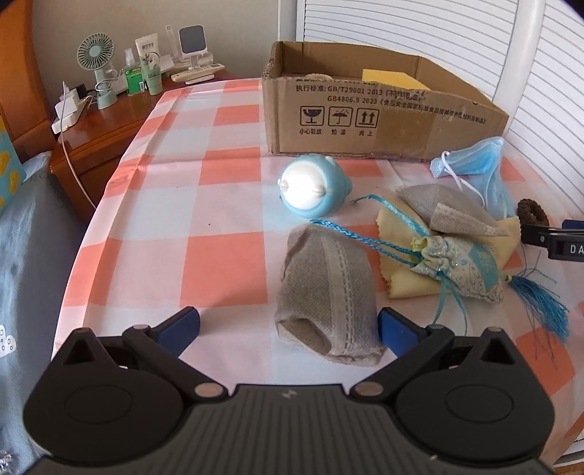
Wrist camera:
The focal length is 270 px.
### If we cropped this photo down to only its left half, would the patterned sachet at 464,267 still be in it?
No

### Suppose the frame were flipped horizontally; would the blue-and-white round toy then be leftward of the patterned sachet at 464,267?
No

